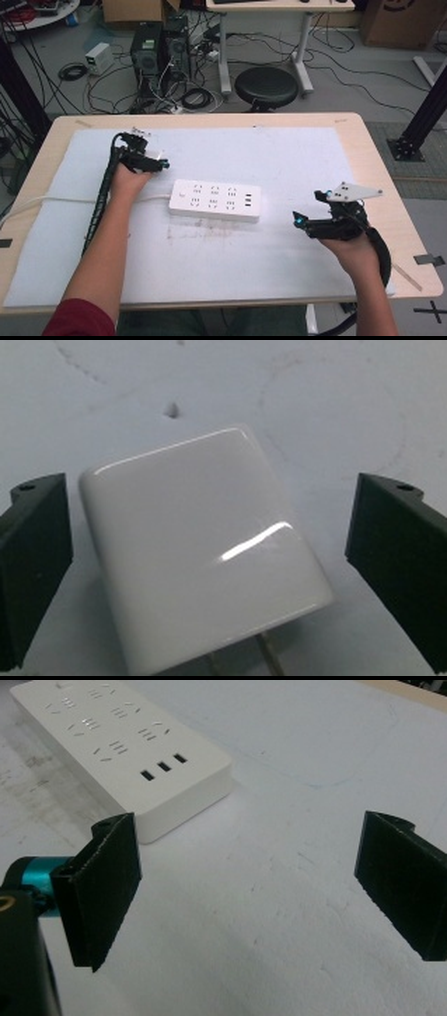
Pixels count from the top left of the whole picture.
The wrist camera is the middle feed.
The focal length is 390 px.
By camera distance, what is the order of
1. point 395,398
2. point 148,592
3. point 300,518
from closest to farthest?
point 148,592
point 300,518
point 395,398

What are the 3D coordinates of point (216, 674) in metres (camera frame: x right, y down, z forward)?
(-0.002, 0.041, 0.098)

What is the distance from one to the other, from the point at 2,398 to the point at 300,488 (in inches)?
4.12

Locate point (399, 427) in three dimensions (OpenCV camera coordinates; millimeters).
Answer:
(59, -27, 138)

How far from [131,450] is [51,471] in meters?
0.026

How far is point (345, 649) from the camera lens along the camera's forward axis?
10.5cm

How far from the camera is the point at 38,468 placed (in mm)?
115

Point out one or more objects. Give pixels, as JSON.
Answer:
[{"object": "white charger plug", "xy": [204, 548]}]

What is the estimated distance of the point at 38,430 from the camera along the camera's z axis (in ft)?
0.397

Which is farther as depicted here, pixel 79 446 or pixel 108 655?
pixel 79 446

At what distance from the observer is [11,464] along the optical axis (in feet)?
0.376

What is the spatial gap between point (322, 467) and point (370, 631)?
0.050 meters

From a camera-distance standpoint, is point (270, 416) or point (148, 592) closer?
point (148, 592)

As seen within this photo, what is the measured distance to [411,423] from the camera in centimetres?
14.0

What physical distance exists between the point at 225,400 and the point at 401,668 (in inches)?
3.69

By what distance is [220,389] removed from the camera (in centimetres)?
13.6

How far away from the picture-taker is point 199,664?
100 mm

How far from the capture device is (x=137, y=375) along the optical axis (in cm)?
13.5
